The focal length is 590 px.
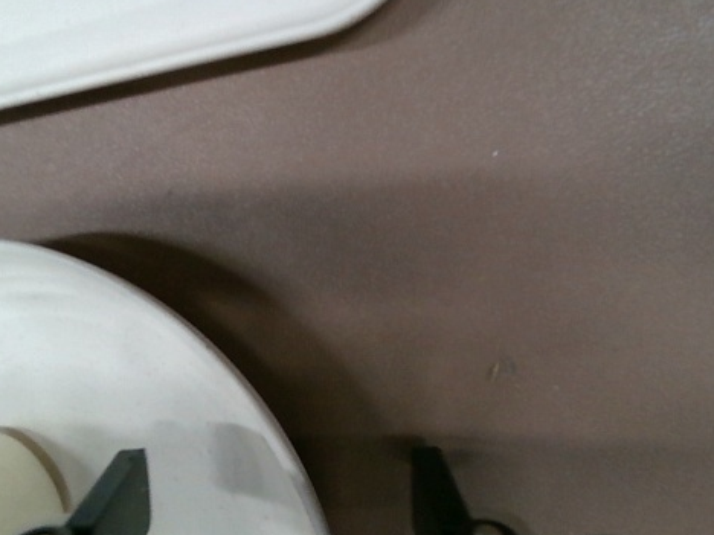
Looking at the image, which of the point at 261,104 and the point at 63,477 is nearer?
the point at 261,104

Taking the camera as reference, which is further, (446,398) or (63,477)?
(63,477)

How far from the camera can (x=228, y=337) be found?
0.167 metres

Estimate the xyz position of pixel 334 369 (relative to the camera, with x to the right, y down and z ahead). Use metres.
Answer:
(-0.006, 0.028, 0.161)

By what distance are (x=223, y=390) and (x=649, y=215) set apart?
113mm

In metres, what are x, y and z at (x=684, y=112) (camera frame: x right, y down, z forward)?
(0.070, -0.034, 0.130)

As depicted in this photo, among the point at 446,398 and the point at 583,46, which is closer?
the point at 583,46

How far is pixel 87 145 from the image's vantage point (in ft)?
0.545

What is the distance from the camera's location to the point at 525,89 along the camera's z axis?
0.448 feet

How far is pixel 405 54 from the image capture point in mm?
141

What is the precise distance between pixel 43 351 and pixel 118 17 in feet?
0.338

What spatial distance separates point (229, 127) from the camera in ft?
0.508

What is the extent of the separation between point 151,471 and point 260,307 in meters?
0.064

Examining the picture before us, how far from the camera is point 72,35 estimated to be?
0.158 metres

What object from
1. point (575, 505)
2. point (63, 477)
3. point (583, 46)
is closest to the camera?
point (583, 46)

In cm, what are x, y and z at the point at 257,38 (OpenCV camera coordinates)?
(-2.4, -5.4, 13.6)

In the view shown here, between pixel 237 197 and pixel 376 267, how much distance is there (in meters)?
0.042

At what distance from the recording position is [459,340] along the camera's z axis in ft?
0.496

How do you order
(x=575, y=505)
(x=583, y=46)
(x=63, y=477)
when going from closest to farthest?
1. (x=583, y=46)
2. (x=575, y=505)
3. (x=63, y=477)

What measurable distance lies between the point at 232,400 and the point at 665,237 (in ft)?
0.369

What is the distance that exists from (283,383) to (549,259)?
0.256 feet

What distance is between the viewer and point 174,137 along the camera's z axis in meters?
0.159

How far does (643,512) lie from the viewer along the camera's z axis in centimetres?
14.9
